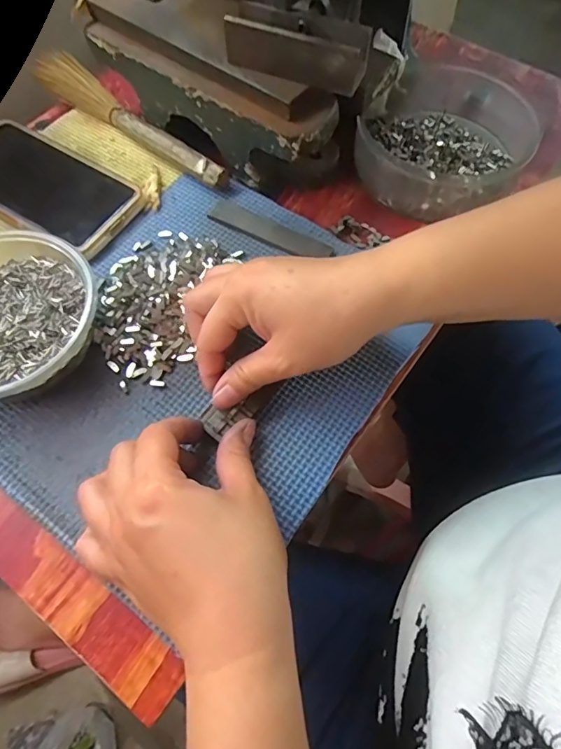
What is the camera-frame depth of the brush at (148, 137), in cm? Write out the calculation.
Edge pixels: (40, 57), (215, 187)
Physical span across the view ≈ 18.3 cm
Span in pixels = √((215 - 40)² + (187 - 57)²) = 218 px
Focal length ≈ 480 px
Depth = focal length · physical span / span in pixels = 480 · 18.3 / 218 = 40.3 cm
